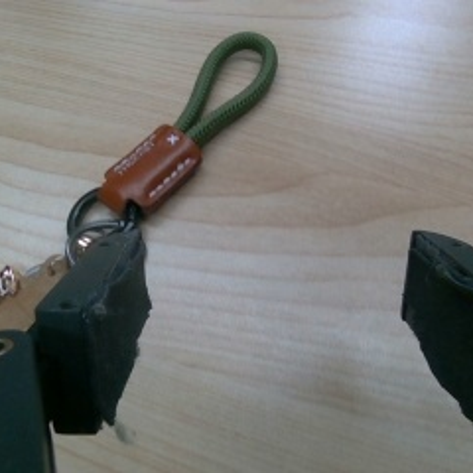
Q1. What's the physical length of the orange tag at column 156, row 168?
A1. ~39 mm.

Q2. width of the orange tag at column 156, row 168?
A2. ~21 mm.

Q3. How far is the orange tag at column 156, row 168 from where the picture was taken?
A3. ~157 mm.

